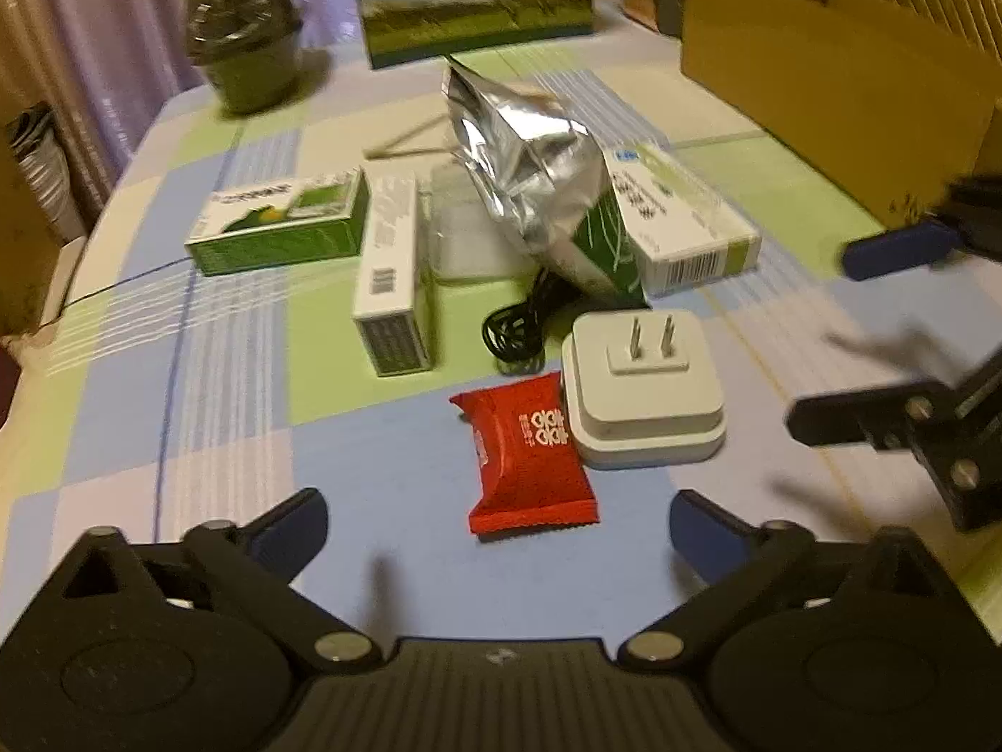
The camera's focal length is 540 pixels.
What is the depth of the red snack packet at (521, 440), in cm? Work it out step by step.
Real span ≈ 5.4 cm
Edges: (513, 384), (534, 525)
Span in the image = √((534 − 513)² + (525 − 384)²) = 143 px
Distance from the camera = focal length × real span / span in the image = 540 × 5.4 / 143 = 20.4 cm
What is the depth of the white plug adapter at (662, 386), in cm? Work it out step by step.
Real span ≈ 6.0 cm
Edges: (565, 393), (719, 382)
Span in the image = √((719 − 565)² + (393 − 382)²) = 154 px
Distance from the camera = focal length × real span / span in the image = 540 × 6.0 / 154 = 21.0 cm
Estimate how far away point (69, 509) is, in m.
0.200
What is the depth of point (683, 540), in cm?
12.3
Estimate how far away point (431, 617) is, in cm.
17.0
